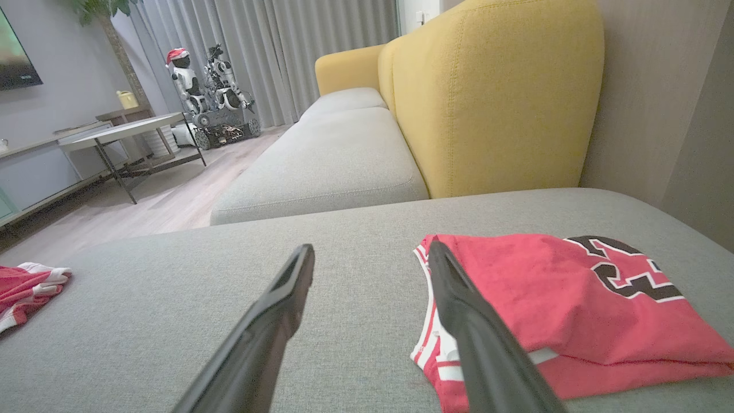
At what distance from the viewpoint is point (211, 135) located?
9.892 feet

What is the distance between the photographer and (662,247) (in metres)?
0.314

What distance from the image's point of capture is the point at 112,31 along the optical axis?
8.349ft

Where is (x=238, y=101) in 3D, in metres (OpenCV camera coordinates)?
(-1.434, -1.428, 3.118)

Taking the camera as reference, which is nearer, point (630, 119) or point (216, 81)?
point (630, 119)

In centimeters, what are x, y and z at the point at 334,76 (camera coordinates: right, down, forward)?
(-31.8, -145.3, 265.9)

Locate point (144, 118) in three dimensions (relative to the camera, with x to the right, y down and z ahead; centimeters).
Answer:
(-216.0, -107.9, 266.3)

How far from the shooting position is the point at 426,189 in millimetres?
714

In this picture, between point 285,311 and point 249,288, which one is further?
point 249,288

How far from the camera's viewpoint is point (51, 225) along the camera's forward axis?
1.799m

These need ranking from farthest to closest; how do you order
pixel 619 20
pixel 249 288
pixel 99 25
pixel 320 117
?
pixel 99 25, pixel 320 117, pixel 619 20, pixel 249 288

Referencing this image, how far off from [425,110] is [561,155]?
301 millimetres

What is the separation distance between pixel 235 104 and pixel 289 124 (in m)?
0.679

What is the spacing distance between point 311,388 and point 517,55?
573mm

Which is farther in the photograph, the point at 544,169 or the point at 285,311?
the point at 544,169

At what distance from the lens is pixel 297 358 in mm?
249

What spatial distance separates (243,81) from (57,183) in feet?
7.295

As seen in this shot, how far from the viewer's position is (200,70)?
3295mm

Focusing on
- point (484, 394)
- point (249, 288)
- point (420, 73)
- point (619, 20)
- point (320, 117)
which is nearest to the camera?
point (484, 394)

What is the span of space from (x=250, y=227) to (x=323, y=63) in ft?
8.663

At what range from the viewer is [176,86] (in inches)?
124.50

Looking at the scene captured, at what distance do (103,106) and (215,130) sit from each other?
0.981m

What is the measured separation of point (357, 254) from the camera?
36.0cm
